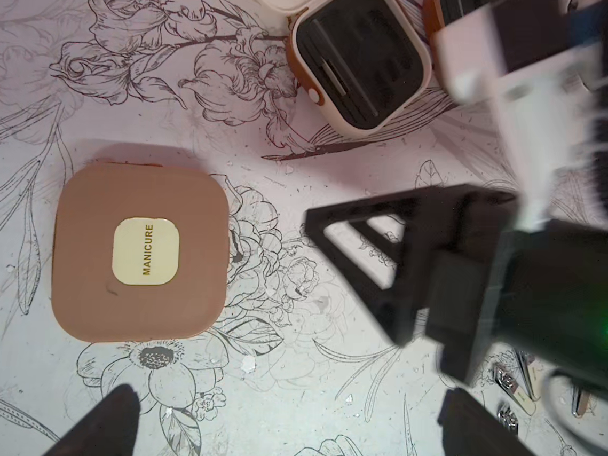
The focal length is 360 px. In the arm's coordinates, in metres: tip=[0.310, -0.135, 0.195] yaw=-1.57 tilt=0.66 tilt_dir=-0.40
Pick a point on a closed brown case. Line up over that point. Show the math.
Closed brown case: pixel (138, 251)
Going straight down, the gripper lands at: (222, 309)
Offset right in the image ≈ -0.058 m
Offset up in the image ≈ 0.041 m
Image right, in the arm's axes = (cos(yaw), sin(yaw)) = (cos(-1.57), sin(-1.57)) = (0.001, -1.000)
Image up, in the arm's axes = (-sin(yaw), cos(yaw)) = (1.000, 0.001)
Move = offset right × image right + offset up × image up = -0.058 × (0.001, -1.000) + 0.041 × (1.000, 0.001) = (0.041, 0.058) m
Target = tip + move = (0.310, -0.135) + (0.041, 0.058) = (0.351, -0.077) m
Length of the move = √(0.041² + 0.058²) = 0.071 m
Lined up to begin with (within 0.02 m)? 0.071 ≥ 0.02, so no
